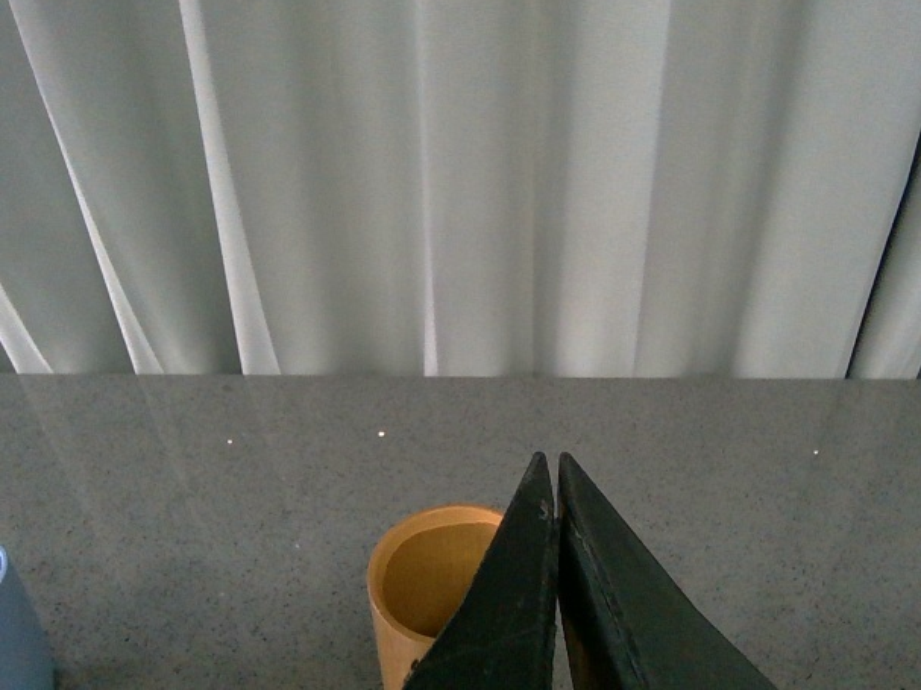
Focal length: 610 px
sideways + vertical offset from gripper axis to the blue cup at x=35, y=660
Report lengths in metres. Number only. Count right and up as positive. (-0.270, -0.269)
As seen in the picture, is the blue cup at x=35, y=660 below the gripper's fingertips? yes
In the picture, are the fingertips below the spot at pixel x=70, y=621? no
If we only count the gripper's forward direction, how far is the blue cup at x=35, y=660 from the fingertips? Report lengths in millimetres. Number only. 130
